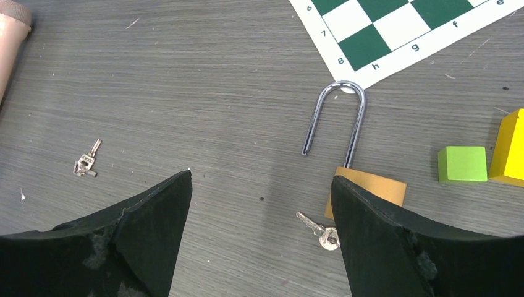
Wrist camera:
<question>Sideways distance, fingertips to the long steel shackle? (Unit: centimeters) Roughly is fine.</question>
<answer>9 centimetres to the right</answer>
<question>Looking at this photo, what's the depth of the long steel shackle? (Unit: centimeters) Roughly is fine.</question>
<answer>24 centimetres</answer>
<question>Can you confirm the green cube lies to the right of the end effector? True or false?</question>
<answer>true</answer>
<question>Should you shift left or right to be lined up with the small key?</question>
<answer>right</answer>
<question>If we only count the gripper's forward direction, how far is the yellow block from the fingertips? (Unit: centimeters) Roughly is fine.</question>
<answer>4 centimetres</answer>
